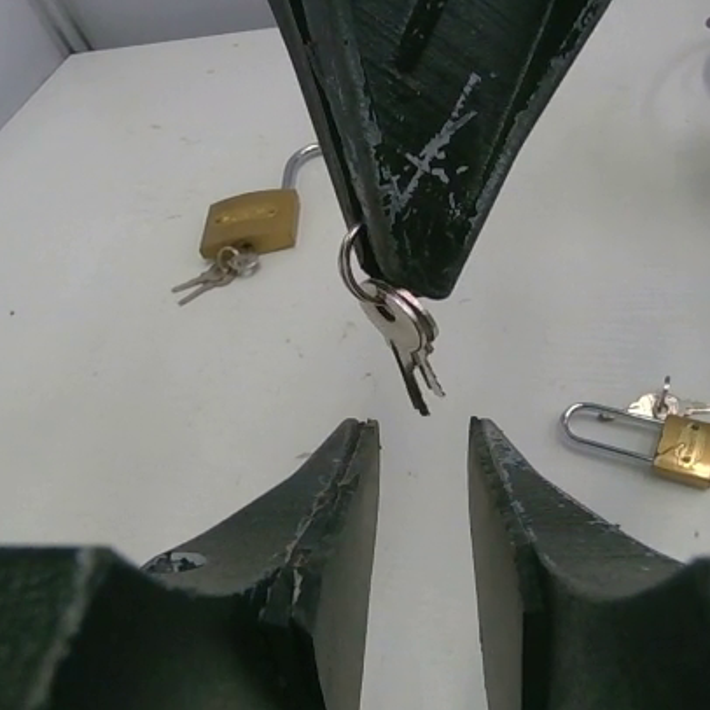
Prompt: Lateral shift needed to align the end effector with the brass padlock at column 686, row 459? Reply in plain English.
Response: Measured left/right from the fingertips, the brass padlock at column 686, row 459 sits 12 cm right.

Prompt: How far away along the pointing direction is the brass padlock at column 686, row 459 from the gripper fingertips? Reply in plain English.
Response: Measured along the approach axis, the fingertips are short of the brass padlock at column 686, row 459 by 8 cm.

